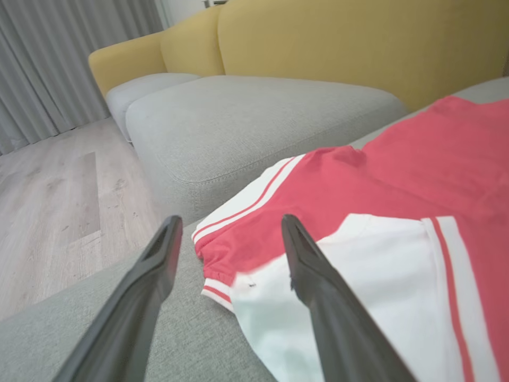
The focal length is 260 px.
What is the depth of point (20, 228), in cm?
119.3
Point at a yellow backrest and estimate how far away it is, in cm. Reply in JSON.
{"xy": [417, 48], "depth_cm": 55.0}
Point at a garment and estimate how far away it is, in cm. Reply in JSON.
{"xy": [466, 162], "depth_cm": 22.3}
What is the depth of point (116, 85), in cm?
214.0
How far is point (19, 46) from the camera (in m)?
2.485
